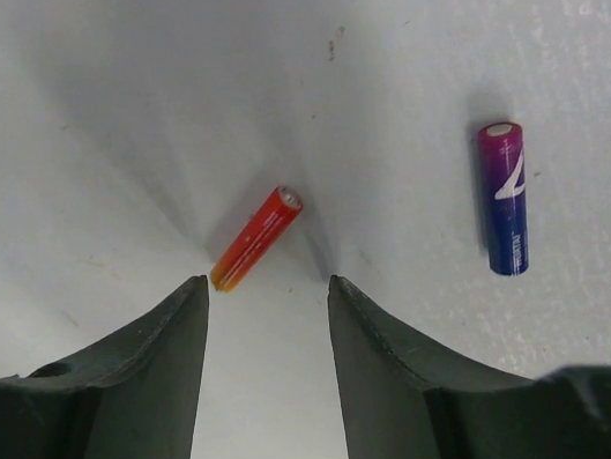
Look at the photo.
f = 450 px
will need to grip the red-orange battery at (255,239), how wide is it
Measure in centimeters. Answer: approximately 1 centimeter
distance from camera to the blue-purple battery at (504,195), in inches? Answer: approximately 5 inches
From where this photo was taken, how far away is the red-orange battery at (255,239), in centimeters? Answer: approximately 14 centimeters
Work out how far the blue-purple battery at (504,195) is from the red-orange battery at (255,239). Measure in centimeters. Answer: approximately 7 centimeters
